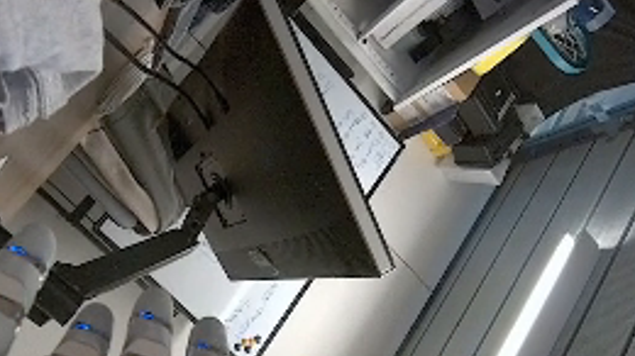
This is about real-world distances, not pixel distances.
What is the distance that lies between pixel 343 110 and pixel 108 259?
1.849 metres

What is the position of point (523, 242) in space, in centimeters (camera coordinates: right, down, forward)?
(91.1, 29.0, 257.5)

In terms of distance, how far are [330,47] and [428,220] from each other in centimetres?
92.3

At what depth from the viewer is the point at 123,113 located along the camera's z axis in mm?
1399

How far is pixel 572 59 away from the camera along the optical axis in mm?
2335

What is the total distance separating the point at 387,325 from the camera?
8.558 feet

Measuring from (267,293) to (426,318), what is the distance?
3.088ft

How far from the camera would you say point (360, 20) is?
2645mm

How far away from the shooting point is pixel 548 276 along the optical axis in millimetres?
2143

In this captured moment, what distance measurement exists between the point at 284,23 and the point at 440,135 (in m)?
2.230

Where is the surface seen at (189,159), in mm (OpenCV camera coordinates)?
(-246, -29, 1017)

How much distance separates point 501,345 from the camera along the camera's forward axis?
6.867 feet

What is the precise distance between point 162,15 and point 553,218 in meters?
2.096

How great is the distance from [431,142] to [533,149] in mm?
570

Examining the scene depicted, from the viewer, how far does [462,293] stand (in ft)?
8.567

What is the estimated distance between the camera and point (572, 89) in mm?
2436

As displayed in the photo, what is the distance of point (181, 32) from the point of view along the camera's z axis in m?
1.258

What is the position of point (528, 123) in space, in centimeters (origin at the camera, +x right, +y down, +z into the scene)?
(92.4, -20.1, 265.2)
